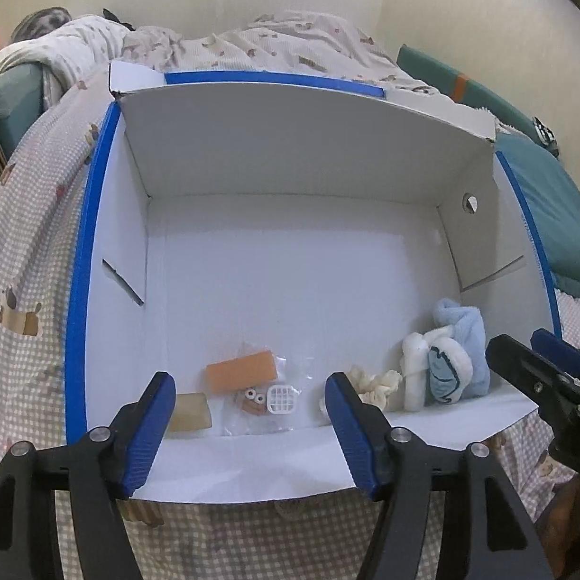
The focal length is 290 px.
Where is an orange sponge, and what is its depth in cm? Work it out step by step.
Pixel: (241, 378)
Endpoints: (235, 358), (243, 390)
Size in pixels = sqrt((243 - 235)^2 + (390 - 358)^2) = 33 px
Actual size ≈ 2.4 cm
Distance from the camera = focal length * actual size / size in pixels = 290 * 2.4 / 33 = 21.1 cm
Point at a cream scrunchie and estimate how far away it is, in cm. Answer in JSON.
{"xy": [376, 384], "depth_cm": 20.3}
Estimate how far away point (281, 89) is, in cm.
15.9
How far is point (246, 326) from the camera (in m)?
0.235
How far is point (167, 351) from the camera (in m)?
0.225
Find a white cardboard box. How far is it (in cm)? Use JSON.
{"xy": [300, 142], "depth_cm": 21.0}
